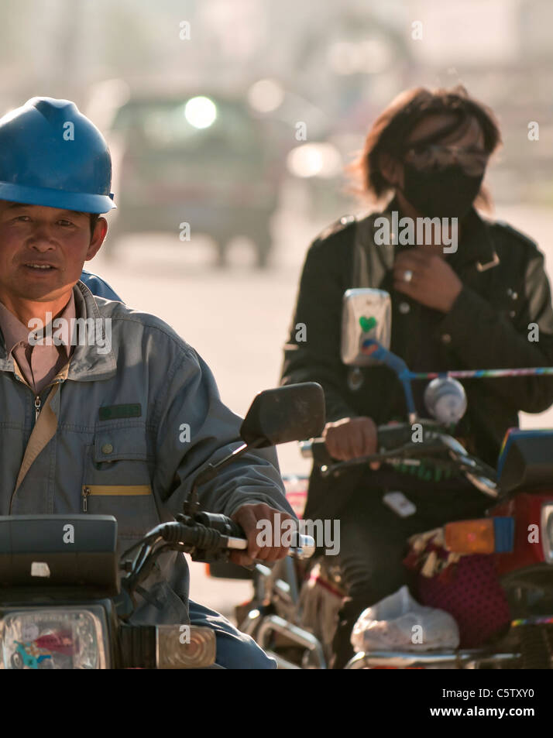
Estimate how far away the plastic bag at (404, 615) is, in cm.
457.0
